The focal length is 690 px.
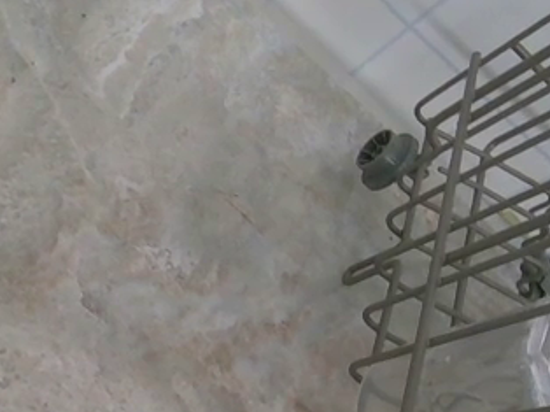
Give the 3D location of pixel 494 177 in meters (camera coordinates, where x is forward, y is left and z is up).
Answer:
(0.513, -0.150, 0.017)

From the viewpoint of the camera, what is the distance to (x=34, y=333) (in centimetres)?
25.5

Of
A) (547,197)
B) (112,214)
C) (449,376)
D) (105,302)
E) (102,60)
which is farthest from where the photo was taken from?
(547,197)

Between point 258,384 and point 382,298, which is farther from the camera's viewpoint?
point 382,298

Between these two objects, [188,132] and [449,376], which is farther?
[188,132]

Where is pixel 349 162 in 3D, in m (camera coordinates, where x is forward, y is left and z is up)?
(0.425, -0.042, 0.025)

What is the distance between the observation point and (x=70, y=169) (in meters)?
0.298

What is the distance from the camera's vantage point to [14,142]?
0.936ft

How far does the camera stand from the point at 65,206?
288mm

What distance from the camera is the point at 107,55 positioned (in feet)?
1.112

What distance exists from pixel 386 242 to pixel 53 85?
21.1cm

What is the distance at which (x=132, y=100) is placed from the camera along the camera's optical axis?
0.337 metres

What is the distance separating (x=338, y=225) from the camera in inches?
15.58

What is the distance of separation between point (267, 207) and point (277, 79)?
0.088 m

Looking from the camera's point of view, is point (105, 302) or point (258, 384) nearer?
point (105, 302)

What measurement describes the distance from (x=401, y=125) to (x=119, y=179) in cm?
24.8

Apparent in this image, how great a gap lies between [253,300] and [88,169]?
0.100m

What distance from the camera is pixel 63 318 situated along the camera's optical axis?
0.266m

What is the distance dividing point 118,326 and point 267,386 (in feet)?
0.262

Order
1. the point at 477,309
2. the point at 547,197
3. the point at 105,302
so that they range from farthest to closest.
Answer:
the point at 547,197, the point at 477,309, the point at 105,302

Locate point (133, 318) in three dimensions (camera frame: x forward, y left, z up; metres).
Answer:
(0.287, 0.060, -0.048)

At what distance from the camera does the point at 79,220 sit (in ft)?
0.951

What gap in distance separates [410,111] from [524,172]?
0.090 metres
